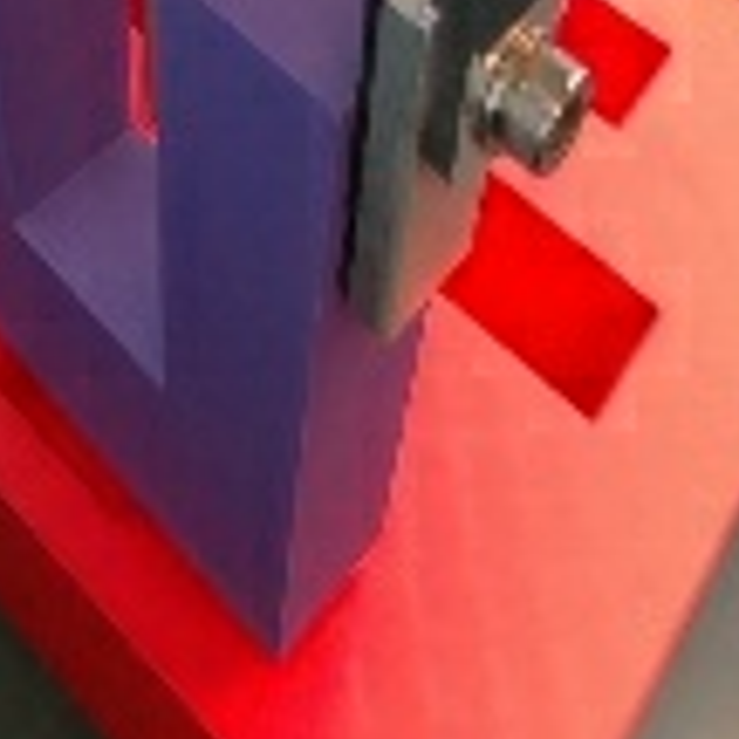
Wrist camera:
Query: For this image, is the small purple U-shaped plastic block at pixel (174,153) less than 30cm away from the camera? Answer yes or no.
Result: Yes
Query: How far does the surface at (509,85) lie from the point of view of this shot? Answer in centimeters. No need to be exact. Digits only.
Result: 12
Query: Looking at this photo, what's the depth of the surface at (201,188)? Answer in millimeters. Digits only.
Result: 145
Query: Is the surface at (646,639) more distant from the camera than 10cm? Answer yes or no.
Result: Yes
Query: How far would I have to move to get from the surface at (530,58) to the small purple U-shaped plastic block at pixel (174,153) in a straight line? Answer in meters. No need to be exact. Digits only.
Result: 0.05
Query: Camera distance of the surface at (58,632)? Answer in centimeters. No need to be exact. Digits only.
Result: 23
